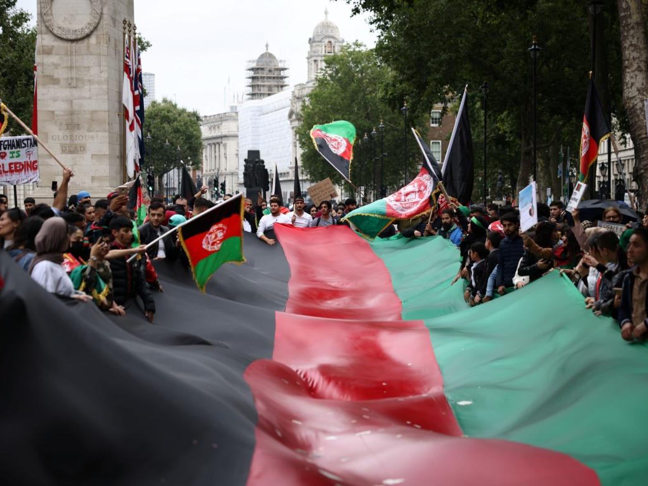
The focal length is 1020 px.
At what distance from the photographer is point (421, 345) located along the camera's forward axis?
10.4m

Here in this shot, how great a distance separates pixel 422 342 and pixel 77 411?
5.86 meters

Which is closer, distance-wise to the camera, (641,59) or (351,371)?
(351,371)

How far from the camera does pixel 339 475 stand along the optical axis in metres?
5.80

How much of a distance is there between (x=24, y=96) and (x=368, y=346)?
128ft

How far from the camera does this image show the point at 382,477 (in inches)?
229

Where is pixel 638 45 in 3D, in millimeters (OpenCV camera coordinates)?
(5503, -3459, 17842)

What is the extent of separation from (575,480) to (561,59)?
3486 cm

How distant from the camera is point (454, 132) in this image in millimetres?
17896

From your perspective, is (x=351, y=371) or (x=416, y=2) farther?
(x=416, y=2)

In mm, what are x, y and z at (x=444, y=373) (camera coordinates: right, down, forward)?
(1079, 1172, 9143)

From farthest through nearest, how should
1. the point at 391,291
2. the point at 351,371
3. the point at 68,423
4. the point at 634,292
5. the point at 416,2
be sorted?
1. the point at 416,2
2. the point at 391,291
3. the point at 351,371
4. the point at 634,292
5. the point at 68,423

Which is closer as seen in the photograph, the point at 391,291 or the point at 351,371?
the point at 351,371

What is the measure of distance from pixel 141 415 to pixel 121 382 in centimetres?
22

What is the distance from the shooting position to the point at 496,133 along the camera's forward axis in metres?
55.3

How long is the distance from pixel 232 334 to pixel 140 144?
14790mm

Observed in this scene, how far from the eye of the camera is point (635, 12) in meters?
17.8

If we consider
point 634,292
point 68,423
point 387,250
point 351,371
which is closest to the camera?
point 68,423

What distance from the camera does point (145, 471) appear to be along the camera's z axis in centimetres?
519

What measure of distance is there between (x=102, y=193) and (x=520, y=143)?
28.2 metres

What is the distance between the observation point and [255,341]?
10.5 meters

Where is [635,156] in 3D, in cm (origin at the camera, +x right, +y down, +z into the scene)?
(565, -156, 1847)

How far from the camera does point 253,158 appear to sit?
42305mm
